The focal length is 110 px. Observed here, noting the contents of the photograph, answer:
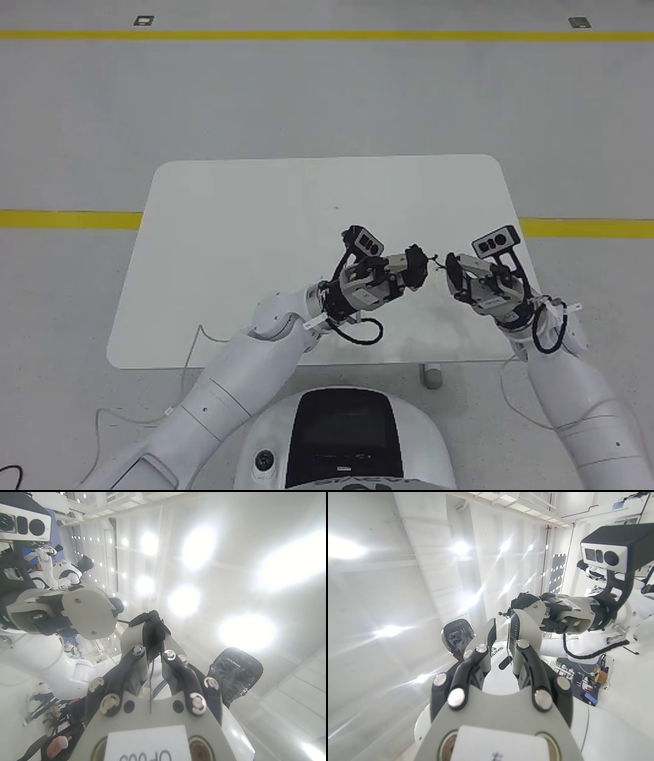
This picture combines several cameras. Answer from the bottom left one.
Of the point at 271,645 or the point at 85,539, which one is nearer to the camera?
the point at 271,645

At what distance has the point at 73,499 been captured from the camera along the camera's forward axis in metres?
5.20

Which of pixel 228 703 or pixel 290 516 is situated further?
pixel 290 516

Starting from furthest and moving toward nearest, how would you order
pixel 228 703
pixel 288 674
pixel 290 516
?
pixel 288 674 > pixel 290 516 > pixel 228 703

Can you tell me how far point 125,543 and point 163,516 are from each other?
2.23 metres

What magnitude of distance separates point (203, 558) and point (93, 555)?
6183 millimetres

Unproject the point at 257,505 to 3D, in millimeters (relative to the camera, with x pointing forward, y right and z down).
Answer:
(2091, 1860, -2207)

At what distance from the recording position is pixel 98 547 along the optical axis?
5966 millimetres

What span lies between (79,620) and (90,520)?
824.6 cm

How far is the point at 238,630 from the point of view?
3.26 meters

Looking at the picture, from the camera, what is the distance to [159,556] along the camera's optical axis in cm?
407.2

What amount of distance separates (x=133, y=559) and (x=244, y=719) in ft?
23.94

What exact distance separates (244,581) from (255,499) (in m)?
1.42

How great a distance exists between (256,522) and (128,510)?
170.95 inches

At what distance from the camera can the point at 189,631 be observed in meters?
4.30

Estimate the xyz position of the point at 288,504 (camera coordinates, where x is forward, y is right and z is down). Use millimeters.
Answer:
(1858, 2161, -1989)

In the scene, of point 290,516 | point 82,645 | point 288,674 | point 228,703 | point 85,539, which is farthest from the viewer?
point 85,539

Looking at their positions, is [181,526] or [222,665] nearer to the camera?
[222,665]

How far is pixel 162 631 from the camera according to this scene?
0.12 meters

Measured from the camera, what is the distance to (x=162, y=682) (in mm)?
427

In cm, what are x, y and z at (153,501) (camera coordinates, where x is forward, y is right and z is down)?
(339.6, -9.3, -371.0)

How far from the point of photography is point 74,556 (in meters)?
5.98

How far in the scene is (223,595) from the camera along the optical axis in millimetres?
3057
